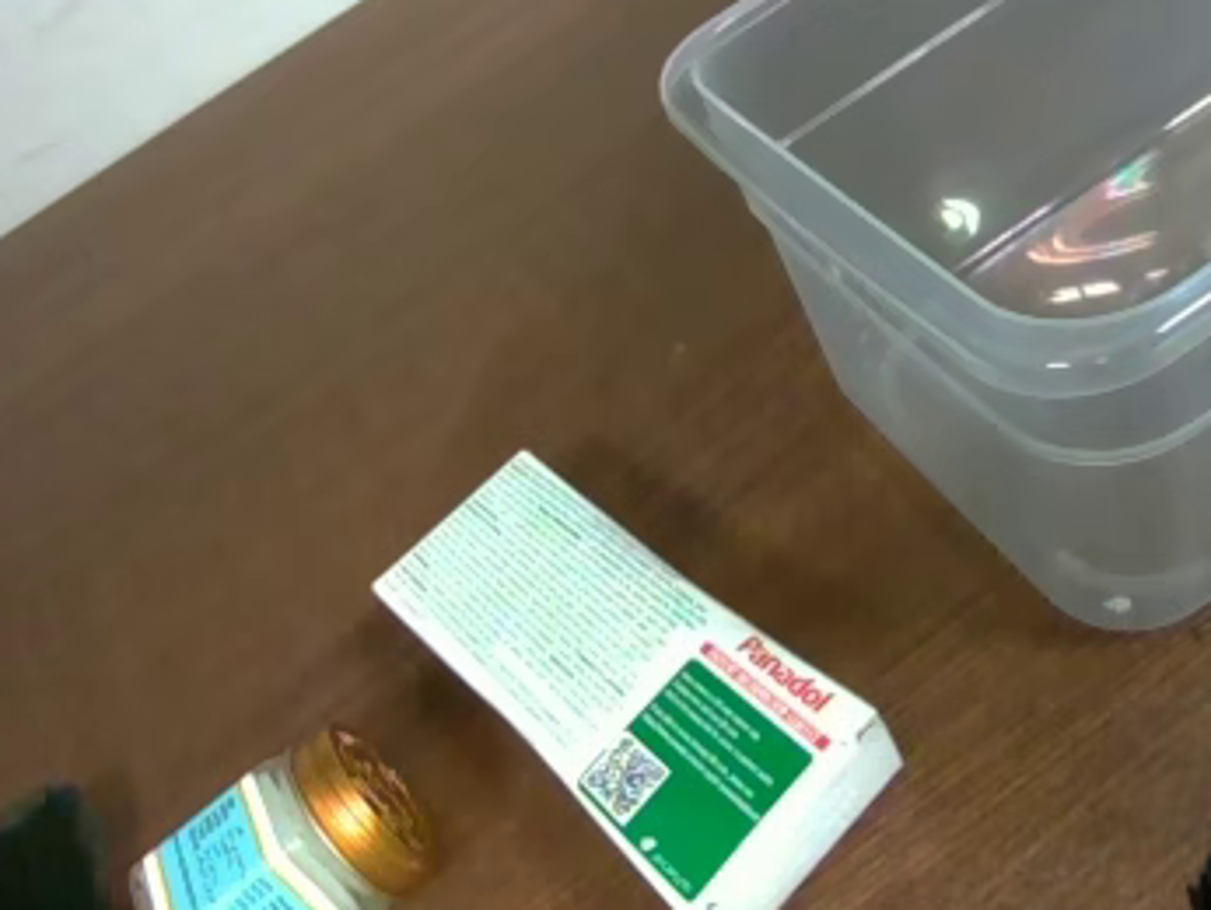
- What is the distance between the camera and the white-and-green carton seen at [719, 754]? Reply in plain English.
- The depth is 21.2 centimetres.
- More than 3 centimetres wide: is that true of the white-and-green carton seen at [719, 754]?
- yep
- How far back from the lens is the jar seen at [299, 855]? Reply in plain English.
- The jar seen at [299, 855] sits about 22.3 centimetres away.
